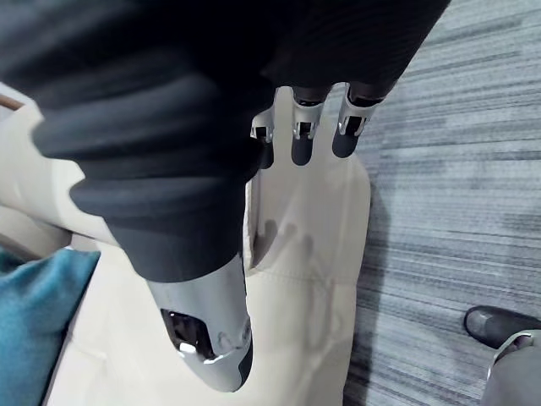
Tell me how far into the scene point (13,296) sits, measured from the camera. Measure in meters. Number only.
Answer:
0.438
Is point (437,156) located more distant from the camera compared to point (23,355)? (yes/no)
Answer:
yes
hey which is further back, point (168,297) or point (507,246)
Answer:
point (507,246)
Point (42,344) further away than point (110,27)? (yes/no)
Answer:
yes
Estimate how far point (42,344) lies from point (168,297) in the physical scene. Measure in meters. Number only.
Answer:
0.577
